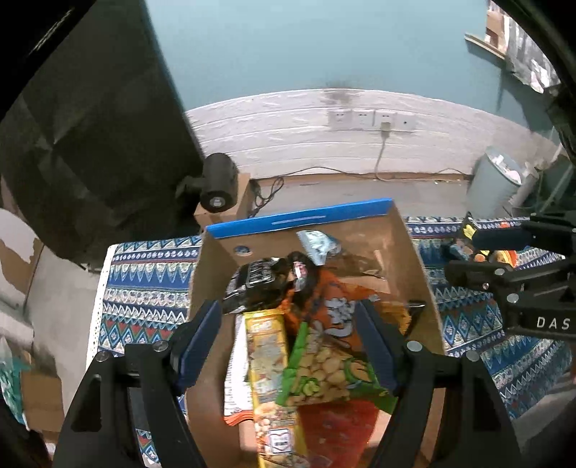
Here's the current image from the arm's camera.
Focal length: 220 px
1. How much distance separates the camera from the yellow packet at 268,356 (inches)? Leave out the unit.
7.5
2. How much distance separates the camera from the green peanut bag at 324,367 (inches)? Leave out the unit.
6.2
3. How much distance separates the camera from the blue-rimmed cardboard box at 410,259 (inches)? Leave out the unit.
7.9
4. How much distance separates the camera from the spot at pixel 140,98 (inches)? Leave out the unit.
15.8
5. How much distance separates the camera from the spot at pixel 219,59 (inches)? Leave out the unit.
19.3
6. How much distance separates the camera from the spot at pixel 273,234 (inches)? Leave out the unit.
10.7
